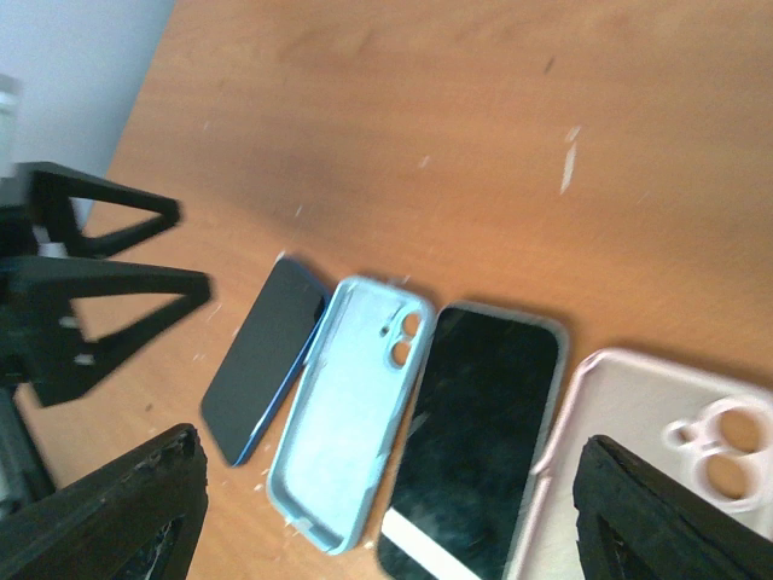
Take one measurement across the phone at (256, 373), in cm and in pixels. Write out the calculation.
Physical span ≈ 15.0 cm
Endpoints: (217, 445), (313, 271)
Apparent span = √((313 − 217)² + (445 − 271)²) = 199 px
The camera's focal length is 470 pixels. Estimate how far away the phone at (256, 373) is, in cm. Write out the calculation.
Depth = focal length × physical span ÷ apparent span = 470 × 15.0 ÷ 199 = 35.4 cm
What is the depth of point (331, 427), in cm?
29.1
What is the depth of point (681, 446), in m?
0.18
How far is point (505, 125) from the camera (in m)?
0.27
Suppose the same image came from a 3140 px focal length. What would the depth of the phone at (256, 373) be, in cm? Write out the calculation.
Depth = focal length × physical span ÷ apparent span = 3140 × 15.0 ÷ 199 = 236.7 cm
